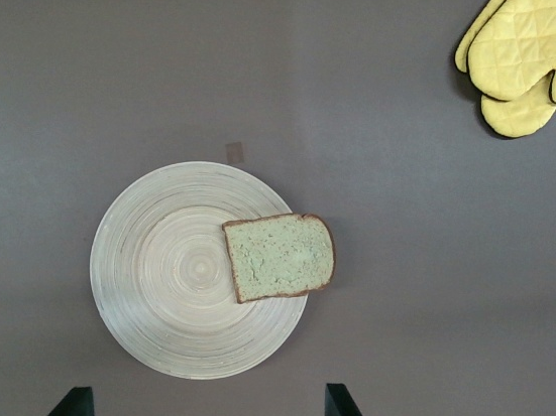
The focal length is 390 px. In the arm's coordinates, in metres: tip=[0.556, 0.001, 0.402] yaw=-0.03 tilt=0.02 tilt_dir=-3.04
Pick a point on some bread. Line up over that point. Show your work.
Bread: pixel (281, 255)
Spot straight below the gripper: (235, 265)
Error right in the image ≈ 0.062 m
Error up in the image ≈ 0.016 m
Image right, in the arm's axes = (cos(yaw), sin(yaw)) = (cos(-0.03), sin(-0.03)) = (1.000, -0.030)
Image up, in the arm's axes = (-sin(yaw), cos(yaw)) = (0.030, 1.000)
Move = error right × image right + error up × image up = 0.062 × (1.000, -0.030) + 0.016 × (0.030, 1.000) = (0.062, 0.014) m
Target = tip + move = (0.556, 0.001) + (0.062, 0.014) = (0.618, 0.015) m
Distance to move = √(0.062² + 0.014²) = 0.064 m
Lined up to begin with (within 0.02 m)? 0.064 ≥ 0.02, so no
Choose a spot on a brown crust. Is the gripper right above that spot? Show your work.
Brown crust: pixel (304, 216)
Spot straight below the gripper: (235, 265)
Error right in the image ≈ 0.090 m
Error up in the image ≈ 0.068 m
Image right, in the arm's axes = (cos(yaw), sin(yaw)) = (cos(-0.03), sin(-0.03)) = (1.000, -0.030)
Image up, in the arm's axes = (-sin(yaw), cos(yaw)) = (0.030, 1.000)
Move = error right × image right + error up × image up = 0.090 × (1.000, -0.030) + 0.068 × (0.030, 1.000) = (0.092, 0.065) m
Target = tip + move = (0.556, 0.001) + (0.092, 0.065) = (0.648, 0.066) m
Distance to move = √(0.092² + 0.065²) = 0.113 m
Lined up (within 0.02 m)? 0.113 ≥ 0.02, so no
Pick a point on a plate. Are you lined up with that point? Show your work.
Plate: pixel (159, 266)
Spot straight below the gripper: (235, 265)
Error right in the image ≈ -0.109 m
Error up in the image ≈ -0.003 m
Image right, in the arm's axes = (cos(yaw), sin(yaw)) = (cos(-0.03), sin(-0.03)) = (1.000, -0.030)
Image up, in the arm's axes = (-sin(yaw), cos(yaw)) = (0.030, 1.000)
Move = error right × image right + error up × image up = -0.109 × (1.000, -0.030) + (-0.003) × (0.030, 1.000) = (-0.109, 0.000) m
Target = tip + move = (0.556, 0.001) + (-0.109, 0.000) = (0.447, 0.001) m
Distance to move = √((-0.109)² + 0.000²) = 0.109 m
Lined up (within 0.02 m)? 0.109 ≥ 0.02, so no
